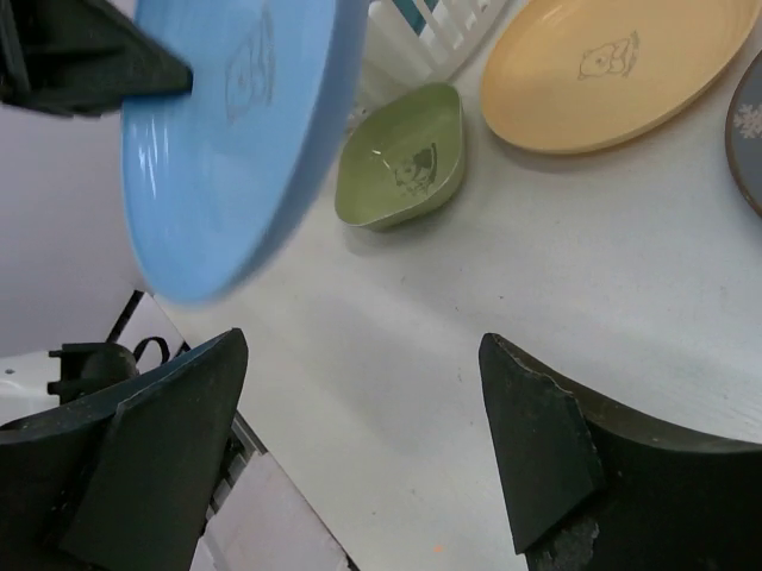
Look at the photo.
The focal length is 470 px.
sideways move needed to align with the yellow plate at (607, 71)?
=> Right 18.2 cm.
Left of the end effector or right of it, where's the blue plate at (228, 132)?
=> Left.
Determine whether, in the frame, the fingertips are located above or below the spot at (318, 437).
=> Above.
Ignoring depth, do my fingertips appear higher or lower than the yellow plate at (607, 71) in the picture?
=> Lower.
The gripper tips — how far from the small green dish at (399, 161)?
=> Approx. 36.4 cm.
